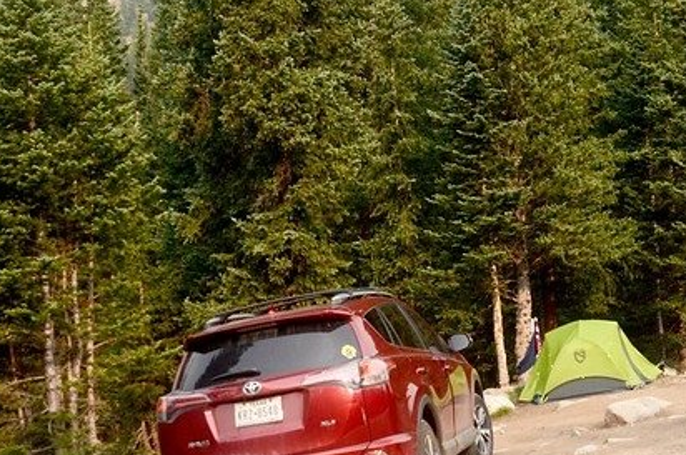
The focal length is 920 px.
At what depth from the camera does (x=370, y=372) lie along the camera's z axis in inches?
279

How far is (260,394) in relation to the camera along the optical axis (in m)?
7.01

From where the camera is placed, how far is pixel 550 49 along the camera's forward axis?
25529 millimetres

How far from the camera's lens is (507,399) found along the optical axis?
59.9 feet

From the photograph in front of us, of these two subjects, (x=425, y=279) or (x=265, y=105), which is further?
(x=425, y=279)

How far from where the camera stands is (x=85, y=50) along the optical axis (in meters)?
21.0

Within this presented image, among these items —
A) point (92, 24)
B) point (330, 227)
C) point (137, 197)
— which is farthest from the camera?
point (92, 24)

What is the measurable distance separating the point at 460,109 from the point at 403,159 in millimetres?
3009

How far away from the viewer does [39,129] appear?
19.2m

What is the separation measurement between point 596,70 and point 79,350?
17917 mm

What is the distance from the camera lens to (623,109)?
2921 cm

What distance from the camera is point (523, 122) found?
24537mm

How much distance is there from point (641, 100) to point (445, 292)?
9.11 m

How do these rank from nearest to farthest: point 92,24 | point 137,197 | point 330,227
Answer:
point 137,197, point 330,227, point 92,24

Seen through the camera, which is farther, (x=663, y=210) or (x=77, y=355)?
(x=663, y=210)

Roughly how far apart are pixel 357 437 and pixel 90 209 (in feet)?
44.0

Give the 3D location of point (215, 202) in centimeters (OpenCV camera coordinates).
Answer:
(-305, -58, 2307)

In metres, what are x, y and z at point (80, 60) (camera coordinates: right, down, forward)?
(-5.28, -3.36, 19.88)

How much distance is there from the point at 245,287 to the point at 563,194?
29.5 ft

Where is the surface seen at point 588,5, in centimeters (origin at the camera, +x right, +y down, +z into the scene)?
(804, -725, 3000)

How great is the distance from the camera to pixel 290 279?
21.9 metres

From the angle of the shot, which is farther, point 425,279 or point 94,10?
point 94,10

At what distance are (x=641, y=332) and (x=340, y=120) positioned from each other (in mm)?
13349
